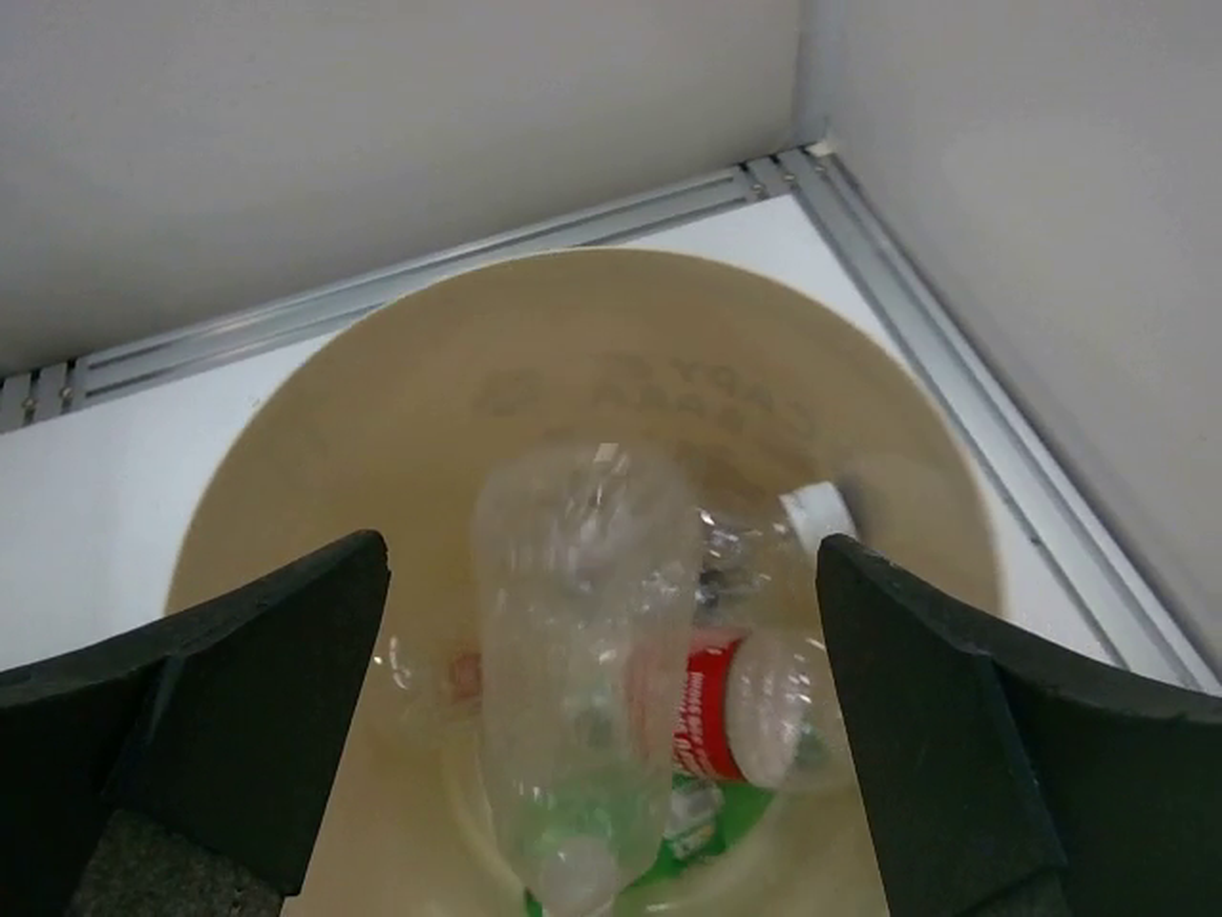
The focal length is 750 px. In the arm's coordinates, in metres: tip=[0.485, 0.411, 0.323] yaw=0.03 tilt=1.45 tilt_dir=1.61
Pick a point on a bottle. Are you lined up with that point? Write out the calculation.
Bottle: pixel (760, 725)
Spot straight below the gripper: (649, 793)
Offset right in the picture ≈ 0.046 m
Offset up in the picture ≈ 0.004 m
Picture right, in the arm's axes = (cos(yaw), sin(yaw)) = (cos(0.03), sin(0.03)) = (1.000, 0.030)
Picture up, in the arm's axes = (-sin(yaw), cos(yaw)) = (-0.030, 1.000)
Move = offset right × picture right + offset up × picture up = 0.046 × (1.000, 0.030) + 0.004 × (-0.030, 1.000) = (0.046, 0.005) m
Goal = tip + move = (0.485, 0.411) + (0.046, 0.005) = (0.531, 0.416) m
Length of the move = √(0.046² + 0.005²) = 0.046 m
Lined up (within 0.02 m)? 0.046 ≥ 0.02, so no
